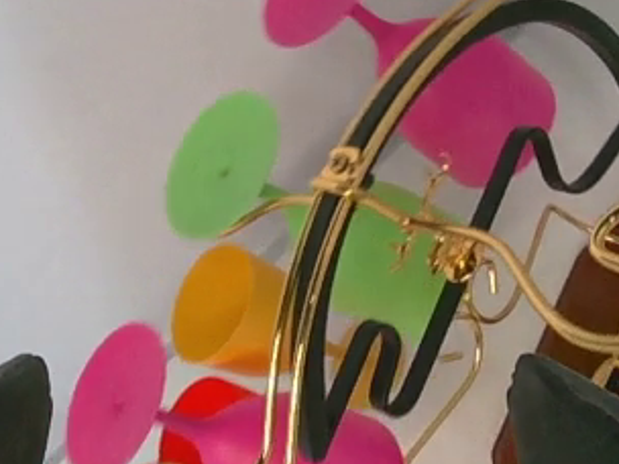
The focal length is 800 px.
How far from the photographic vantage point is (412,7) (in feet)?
2.145

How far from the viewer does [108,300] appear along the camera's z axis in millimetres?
783

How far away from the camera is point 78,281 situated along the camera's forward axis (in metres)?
0.752

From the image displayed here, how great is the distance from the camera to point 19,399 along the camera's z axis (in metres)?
0.127

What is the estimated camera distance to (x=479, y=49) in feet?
1.475

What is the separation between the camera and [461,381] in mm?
571

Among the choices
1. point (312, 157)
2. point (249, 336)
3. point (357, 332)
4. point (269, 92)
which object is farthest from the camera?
point (312, 157)

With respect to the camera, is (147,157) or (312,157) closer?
(147,157)

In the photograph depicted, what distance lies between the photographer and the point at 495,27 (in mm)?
331

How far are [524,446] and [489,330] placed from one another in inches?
17.35

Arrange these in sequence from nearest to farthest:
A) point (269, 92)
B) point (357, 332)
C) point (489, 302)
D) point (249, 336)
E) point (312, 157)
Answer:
point (357, 332) < point (249, 336) < point (489, 302) < point (269, 92) < point (312, 157)

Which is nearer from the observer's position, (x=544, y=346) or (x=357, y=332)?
(x=357, y=332)

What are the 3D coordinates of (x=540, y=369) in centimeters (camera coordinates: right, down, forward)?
(3.9, 2.3, 13.4)

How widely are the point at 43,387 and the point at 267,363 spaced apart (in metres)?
0.382

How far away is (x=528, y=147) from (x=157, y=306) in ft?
1.660

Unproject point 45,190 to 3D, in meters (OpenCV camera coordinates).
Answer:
(-0.222, -0.034, 0.665)

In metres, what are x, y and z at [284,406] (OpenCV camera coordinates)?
(-0.010, 0.066, 0.299)

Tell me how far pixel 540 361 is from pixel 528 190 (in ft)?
1.562

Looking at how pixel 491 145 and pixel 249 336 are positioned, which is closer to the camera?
pixel 491 145

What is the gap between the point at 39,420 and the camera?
138mm

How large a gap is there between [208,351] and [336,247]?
26.4 cm

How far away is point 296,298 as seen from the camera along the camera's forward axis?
0.952 feet

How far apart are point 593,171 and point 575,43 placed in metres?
0.241
